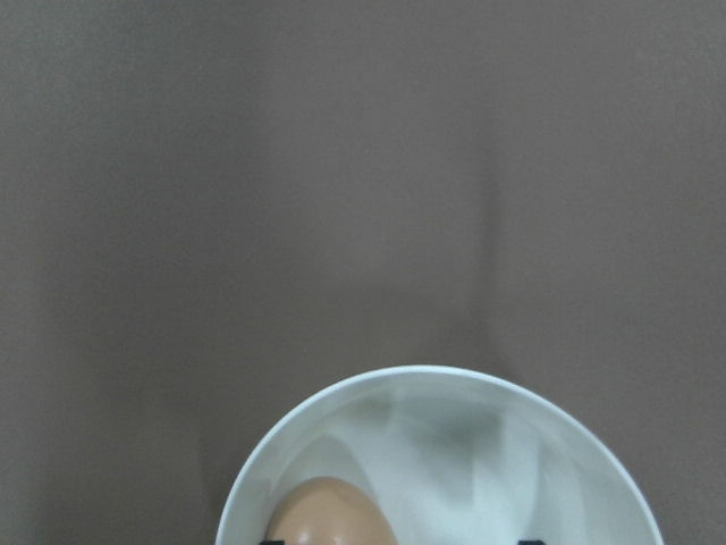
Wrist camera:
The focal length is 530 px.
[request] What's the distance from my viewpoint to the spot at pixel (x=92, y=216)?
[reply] 205 millimeters
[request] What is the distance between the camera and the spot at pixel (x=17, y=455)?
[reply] 205 millimeters
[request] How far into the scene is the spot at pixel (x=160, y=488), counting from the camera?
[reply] 197 millimeters
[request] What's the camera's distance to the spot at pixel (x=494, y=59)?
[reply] 188 millimeters
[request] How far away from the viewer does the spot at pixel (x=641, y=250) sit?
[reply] 179 millimeters
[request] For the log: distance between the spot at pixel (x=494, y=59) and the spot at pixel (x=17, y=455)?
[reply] 235 millimeters
